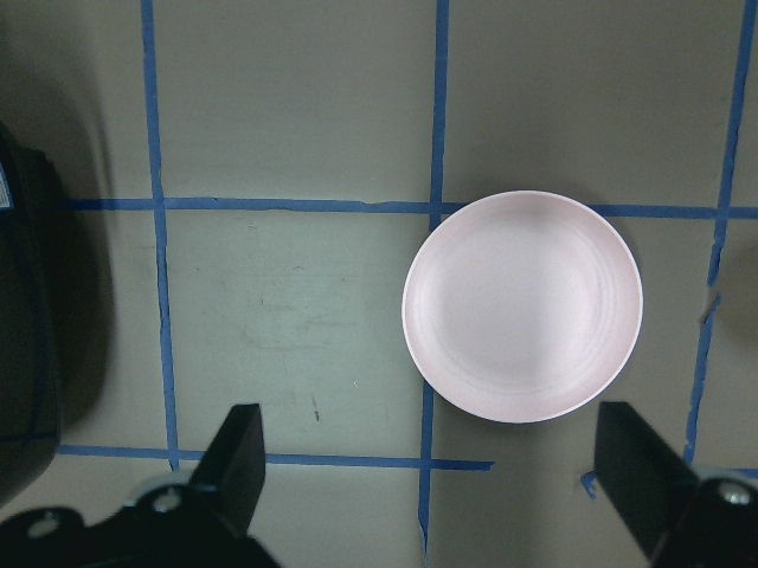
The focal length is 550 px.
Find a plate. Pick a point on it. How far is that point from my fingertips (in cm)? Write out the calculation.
Where the fingertips would meet: at (428, 416), depth ≈ 15.9 cm
Plate: at (521, 305), depth ≈ 48.3 cm
Forward = object depth - fingertip depth = 48.3 - 15.9 = 32.4 cm
Right of the fingertips ≈ 10.4 cm
Down from the fingertips ≈ -1.8 cm
Total distance = sqrt(forward^2 + right^2 + down^2) = sqrt(32.4^2 + 10.4^2 + (-1.8)^2) = 34.1 cm
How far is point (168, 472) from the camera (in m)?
0.53
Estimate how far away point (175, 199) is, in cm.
48.0
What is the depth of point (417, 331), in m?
0.48
